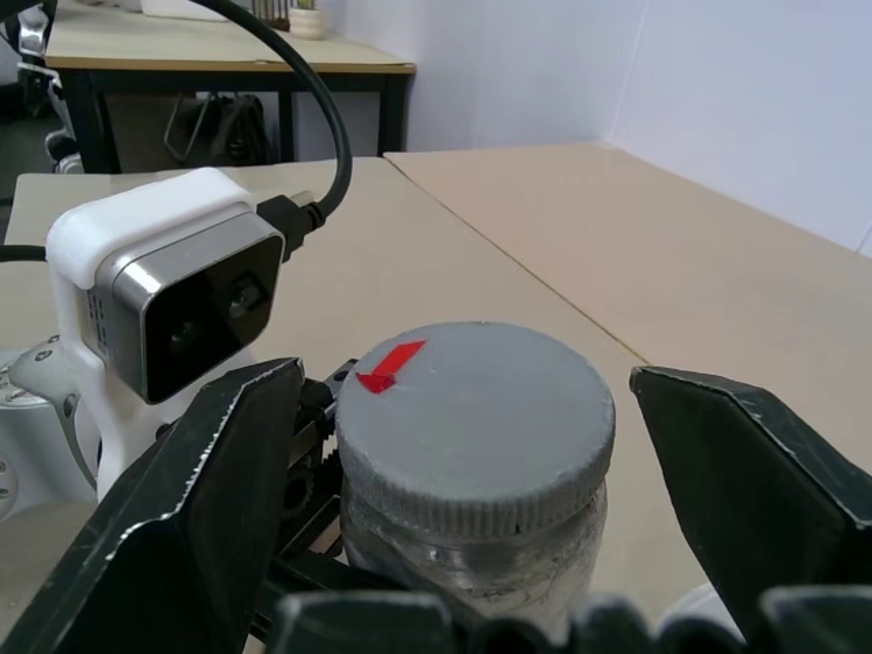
- How wide is the lid at pixel (x=474, y=406), for grasping purposes?
- about 4.1 cm
